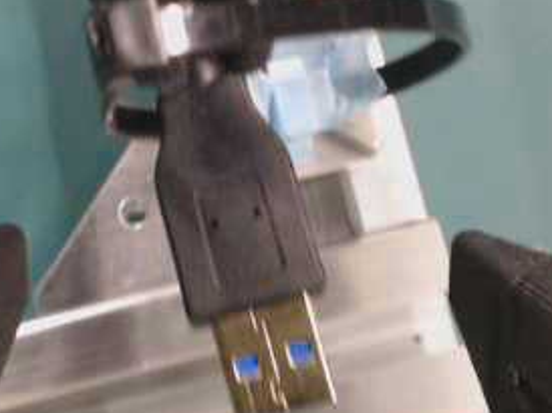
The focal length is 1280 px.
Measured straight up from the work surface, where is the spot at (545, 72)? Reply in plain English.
It's 0.0 centimeters up.
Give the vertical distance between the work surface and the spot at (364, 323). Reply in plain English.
Its height is 2.3 centimeters.
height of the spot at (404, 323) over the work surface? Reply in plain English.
Its height is 2.1 centimeters.
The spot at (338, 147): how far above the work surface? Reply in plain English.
It's 3.2 centimeters up.
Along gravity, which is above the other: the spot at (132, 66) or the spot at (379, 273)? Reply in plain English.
The spot at (132, 66) is higher.
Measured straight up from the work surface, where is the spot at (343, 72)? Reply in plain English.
It's 3.7 centimeters up.
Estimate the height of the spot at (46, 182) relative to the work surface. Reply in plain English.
It's 0.0 centimeters up.
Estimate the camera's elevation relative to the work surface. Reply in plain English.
It's 21.3 centimeters up.
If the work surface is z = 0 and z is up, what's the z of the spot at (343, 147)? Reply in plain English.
Its height is 3.2 centimeters.
